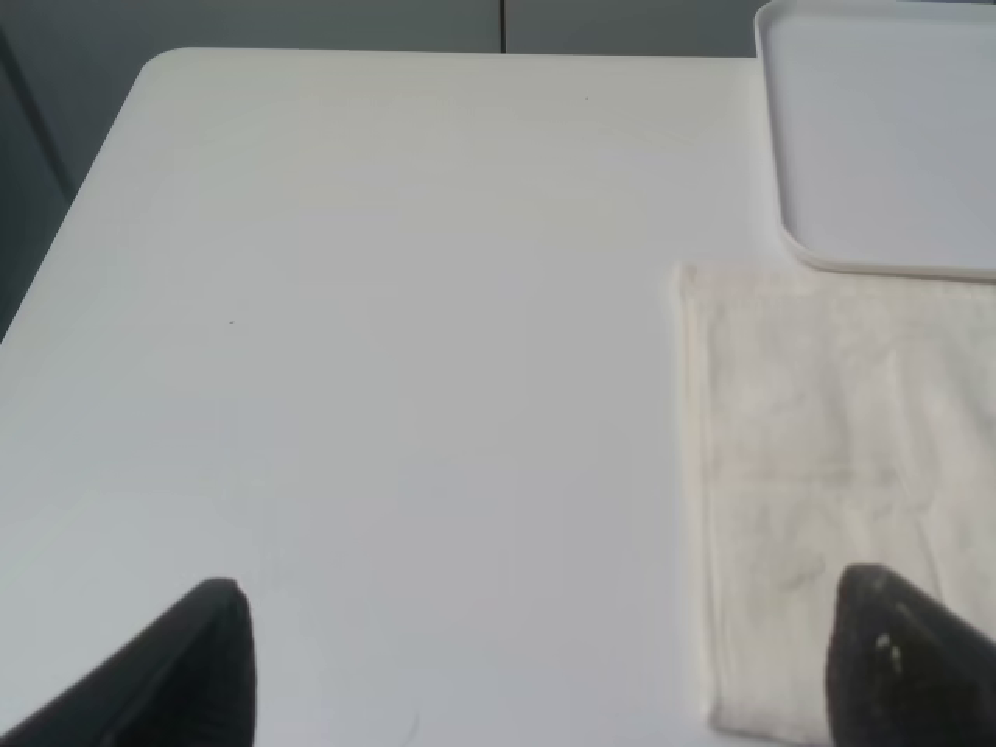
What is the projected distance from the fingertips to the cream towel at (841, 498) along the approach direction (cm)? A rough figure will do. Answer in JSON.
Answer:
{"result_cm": 27}
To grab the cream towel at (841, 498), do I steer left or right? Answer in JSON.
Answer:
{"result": "right"}
